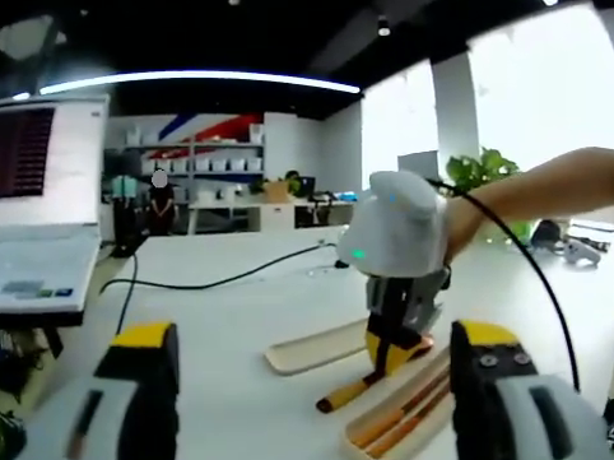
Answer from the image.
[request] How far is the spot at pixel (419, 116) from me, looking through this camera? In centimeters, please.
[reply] 294.1 centimeters.
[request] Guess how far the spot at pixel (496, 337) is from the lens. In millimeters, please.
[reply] 78 millimeters.
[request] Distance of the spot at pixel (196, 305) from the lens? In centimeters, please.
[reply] 40.9 centimeters.
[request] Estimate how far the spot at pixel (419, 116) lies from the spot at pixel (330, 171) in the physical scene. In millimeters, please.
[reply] 2278 millimeters.
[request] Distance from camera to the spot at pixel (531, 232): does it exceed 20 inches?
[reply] Yes.
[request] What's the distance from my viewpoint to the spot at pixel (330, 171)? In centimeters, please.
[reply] 497.7 centimeters.
